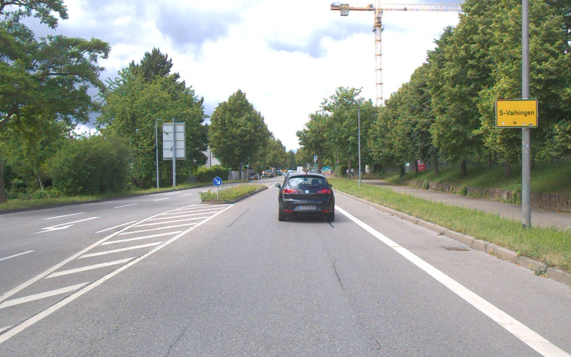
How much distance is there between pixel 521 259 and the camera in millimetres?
8764

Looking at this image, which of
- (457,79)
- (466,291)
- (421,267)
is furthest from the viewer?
(457,79)

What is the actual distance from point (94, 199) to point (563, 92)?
78.8ft

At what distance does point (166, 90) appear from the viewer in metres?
58.5

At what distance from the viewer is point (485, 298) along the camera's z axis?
642cm

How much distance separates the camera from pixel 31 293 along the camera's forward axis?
6680 mm

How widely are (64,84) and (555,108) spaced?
23.0m

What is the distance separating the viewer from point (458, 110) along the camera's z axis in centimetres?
3237

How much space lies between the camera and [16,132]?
27.0 metres

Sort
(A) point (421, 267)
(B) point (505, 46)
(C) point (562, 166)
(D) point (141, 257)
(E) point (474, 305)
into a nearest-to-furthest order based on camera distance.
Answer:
(E) point (474, 305)
(A) point (421, 267)
(D) point (141, 257)
(B) point (505, 46)
(C) point (562, 166)

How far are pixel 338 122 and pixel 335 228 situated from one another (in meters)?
49.9

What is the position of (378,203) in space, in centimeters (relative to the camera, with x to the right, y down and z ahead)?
(391, 102, 2257)

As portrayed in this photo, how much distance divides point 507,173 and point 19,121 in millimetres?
28119

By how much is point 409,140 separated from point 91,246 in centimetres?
3489

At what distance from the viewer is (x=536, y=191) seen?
25963mm

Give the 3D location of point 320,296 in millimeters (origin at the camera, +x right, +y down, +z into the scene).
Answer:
(422, 1363, 6502)

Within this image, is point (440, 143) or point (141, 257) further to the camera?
point (440, 143)

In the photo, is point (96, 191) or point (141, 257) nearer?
point (141, 257)

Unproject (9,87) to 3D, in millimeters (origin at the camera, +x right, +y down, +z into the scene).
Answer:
(-10584, -3312, 20796)

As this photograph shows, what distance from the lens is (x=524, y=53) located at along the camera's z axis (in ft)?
72.6

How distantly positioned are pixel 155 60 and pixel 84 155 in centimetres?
3528

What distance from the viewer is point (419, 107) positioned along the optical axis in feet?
143

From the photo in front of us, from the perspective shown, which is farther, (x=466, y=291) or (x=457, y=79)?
(x=457, y=79)
